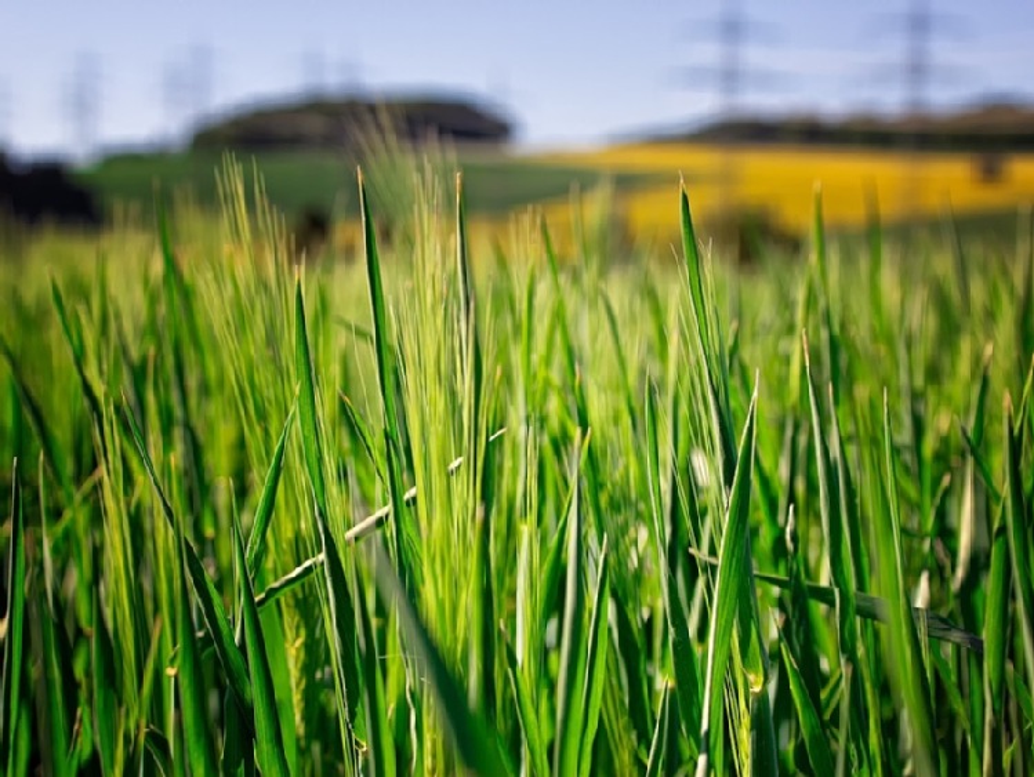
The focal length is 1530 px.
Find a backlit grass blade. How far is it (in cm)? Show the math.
Position in the image: (476, 467)
Edges: (460, 173), (489, 707)
Size in pixels = sqrt((489 - 460)^2 + (707 - 173)^2) = 535 px
Actual size ≈ 23.3 cm
Depth = focal length * actual size / size in pixels = 1530 * 23.3 / 535 = 66.6 cm
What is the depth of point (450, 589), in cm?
65.7
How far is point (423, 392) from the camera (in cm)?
65.6
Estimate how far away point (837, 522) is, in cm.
75.1
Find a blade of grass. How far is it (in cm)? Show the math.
Position in the image: (387, 398)
Edges: (362, 174), (407, 588)
Size in pixels = sqrt((407 - 362)^2 + (588 - 174)^2) = 416 px
Actual size ≈ 18.6 cm
Depth = focal length * actual size / size in pixels = 1530 * 18.6 / 416 = 68.4 cm
